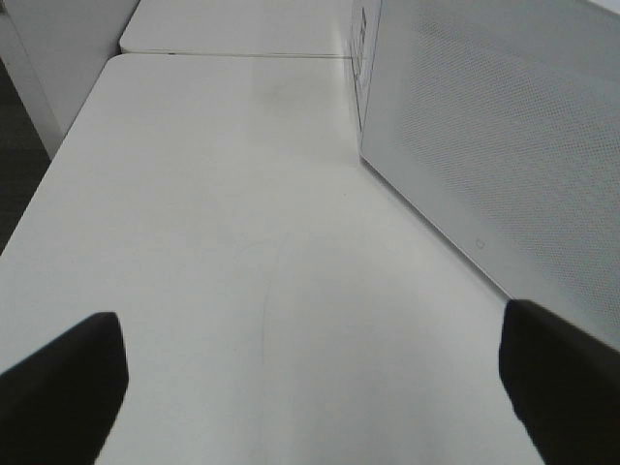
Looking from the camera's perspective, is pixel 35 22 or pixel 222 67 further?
pixel 222 67

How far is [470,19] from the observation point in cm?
34.3

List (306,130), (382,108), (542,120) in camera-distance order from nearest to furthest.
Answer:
1. (542,120)
2. (382,108)
3. (306,130)

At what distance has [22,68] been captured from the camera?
494 millimetres

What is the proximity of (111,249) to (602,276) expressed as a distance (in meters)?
0.402

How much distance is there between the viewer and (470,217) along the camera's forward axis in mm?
423

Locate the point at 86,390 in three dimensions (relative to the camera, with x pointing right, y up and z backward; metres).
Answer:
(-0.047, -0.038, -0.101)

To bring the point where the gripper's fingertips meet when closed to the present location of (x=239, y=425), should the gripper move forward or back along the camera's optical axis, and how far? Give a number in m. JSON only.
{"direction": "forward", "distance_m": 0.222}

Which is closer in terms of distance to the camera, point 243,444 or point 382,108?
point 243,444

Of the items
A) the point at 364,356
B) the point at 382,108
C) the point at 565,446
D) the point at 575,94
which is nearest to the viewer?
the point at 565,446

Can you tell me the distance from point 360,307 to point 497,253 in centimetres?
12.6

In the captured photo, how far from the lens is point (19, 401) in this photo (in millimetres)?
80

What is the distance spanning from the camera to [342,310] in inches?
16.12

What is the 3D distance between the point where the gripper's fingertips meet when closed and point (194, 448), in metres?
0.261

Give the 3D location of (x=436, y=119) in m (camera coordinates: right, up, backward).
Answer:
(0.109, 0.078, -0.409)

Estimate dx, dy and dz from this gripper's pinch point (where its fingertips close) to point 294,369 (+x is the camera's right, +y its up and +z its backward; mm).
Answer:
(-10, -91, -252)

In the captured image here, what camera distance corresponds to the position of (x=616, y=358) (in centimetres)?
8.9

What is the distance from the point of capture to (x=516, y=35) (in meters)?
0.316

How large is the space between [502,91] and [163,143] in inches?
14.69

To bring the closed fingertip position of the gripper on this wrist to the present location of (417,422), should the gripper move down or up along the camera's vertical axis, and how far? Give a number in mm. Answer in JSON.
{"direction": "down", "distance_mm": 121}

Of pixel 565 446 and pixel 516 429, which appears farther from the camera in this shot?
pixel 516 429

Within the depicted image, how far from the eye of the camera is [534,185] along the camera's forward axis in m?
0.350

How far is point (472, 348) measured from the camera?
38.9 cm

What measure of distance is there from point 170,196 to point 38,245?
128mm

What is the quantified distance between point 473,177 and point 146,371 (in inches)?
11.93

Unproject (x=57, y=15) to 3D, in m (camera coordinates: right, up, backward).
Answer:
(-0.279, 0.219, -0.537)

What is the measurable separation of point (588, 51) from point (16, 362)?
0.449 m
